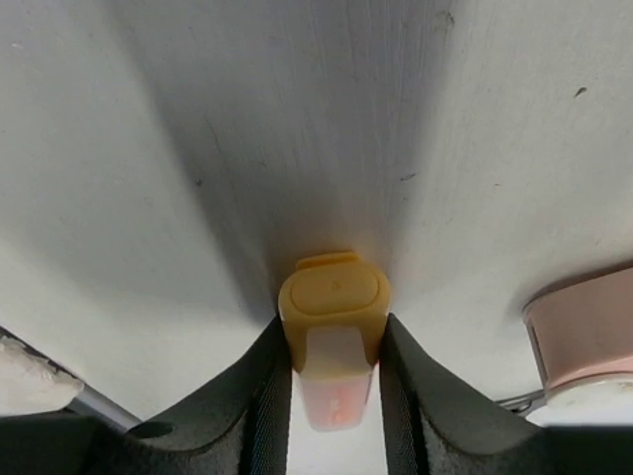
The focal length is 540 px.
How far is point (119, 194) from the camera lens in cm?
9.9

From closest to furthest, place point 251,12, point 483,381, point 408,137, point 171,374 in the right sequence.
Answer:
point 251,12 → point 408,137 → point 171,374 → point 483,381

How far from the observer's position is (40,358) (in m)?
0.161

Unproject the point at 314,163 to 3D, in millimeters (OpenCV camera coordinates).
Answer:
(0, -13, 94)

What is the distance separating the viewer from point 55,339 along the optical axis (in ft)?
0.498

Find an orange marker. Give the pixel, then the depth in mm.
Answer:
(333, 298), 115 mm

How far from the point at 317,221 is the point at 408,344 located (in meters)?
0.032

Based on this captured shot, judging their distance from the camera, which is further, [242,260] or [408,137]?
[242,260]

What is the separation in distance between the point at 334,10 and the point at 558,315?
0.101 meters

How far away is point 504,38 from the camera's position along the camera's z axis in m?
0.074

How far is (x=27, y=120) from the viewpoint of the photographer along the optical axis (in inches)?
3.25

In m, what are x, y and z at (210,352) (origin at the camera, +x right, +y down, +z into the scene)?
(-0.032, 0.036, 0.167)

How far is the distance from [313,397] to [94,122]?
0.095 metres

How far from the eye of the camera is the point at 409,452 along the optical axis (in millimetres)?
77

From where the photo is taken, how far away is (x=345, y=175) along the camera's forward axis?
97mm

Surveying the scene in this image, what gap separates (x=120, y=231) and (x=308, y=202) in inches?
1.50

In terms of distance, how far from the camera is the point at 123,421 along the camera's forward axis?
0.222m

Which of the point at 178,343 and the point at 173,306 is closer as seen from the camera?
the point at 173,306
